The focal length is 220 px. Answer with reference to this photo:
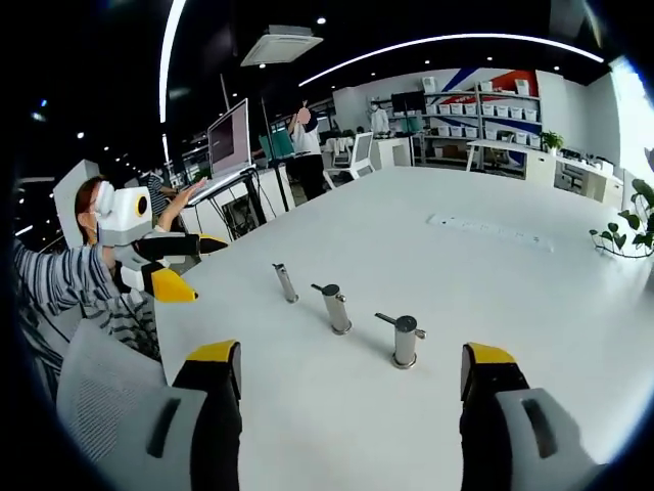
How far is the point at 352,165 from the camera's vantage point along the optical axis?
2.04 m

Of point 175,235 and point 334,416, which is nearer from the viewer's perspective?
point 334,416

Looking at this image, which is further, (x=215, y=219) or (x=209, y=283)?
(x=215, y=219)

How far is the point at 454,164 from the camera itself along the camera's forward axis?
4.40 m

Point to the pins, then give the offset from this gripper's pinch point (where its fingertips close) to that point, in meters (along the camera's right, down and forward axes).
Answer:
(335,307), offset (-0.009, 0.000, 0.103)

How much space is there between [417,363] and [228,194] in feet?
6.95

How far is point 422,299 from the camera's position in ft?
0.90

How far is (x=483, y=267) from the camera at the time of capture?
0.29 metres

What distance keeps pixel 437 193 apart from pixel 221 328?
0.66 meters

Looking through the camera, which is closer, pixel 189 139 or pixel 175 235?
pixel 175 235

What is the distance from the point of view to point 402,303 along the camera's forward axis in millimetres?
276

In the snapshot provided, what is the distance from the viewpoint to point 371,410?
161mm

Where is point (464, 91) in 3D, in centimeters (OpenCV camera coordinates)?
(286.8, -367.3, 335.9)

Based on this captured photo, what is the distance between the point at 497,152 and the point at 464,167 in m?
0.99

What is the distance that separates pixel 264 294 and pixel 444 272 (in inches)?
11.63

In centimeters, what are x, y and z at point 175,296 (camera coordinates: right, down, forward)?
(-16.1, 4.4, 16.3)

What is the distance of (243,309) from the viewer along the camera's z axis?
31.8cm

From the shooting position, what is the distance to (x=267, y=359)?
231 millimetres
